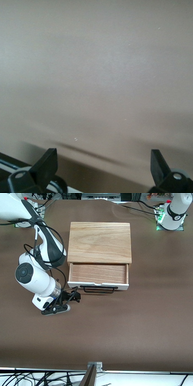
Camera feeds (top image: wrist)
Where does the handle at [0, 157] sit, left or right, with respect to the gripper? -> left
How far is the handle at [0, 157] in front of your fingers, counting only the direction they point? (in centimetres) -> 7 centimetres
